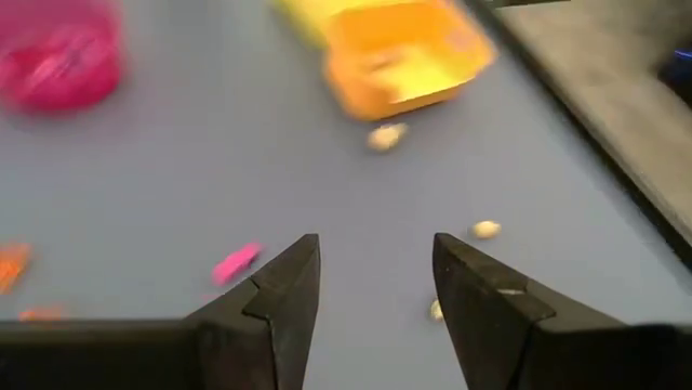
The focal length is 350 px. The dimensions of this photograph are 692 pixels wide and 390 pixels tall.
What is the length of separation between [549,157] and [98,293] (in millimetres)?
427

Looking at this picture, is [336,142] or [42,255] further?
[336,142]

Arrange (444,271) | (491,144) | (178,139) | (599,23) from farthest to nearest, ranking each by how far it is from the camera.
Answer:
(599,23) → (491,144) → (178,139) → (444,271)

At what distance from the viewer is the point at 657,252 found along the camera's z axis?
34.7cm

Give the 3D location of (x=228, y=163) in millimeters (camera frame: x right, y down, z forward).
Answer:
(-97, -26, 294)

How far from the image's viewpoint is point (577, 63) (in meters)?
2.024

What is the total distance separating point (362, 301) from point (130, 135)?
0.757 feet

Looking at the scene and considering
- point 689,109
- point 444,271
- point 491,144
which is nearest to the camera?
point 444,271

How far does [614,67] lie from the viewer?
2.076 m

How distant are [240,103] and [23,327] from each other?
1.033 ft

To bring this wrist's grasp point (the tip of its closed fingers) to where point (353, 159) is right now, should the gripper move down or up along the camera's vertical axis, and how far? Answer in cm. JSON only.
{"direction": "up", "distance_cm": 5.0}

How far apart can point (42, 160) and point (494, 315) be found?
1.066 ft

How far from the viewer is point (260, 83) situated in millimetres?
344

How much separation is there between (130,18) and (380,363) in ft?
1.300

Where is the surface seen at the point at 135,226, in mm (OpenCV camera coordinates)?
(-151, 24, 253)

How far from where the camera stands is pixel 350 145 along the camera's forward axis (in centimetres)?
33.0

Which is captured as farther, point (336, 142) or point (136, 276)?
point (336, 142)

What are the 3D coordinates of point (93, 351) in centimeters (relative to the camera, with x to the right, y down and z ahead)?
(-2.5, 1.6, 3.5)

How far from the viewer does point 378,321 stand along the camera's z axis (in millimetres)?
258

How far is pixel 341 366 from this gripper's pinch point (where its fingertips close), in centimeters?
16.2

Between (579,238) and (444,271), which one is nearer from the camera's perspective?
(444,271)

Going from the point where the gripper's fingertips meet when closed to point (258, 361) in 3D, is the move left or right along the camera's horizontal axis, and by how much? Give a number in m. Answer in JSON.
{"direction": "left", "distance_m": 0.023}

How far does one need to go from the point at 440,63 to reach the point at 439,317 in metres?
0.278

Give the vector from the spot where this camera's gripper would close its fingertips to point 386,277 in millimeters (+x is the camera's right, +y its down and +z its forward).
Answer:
(22, 47, 166)

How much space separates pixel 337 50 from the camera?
1.007ft

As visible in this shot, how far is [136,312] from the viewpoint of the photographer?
0.746 feet

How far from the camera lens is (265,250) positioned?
0.869ft
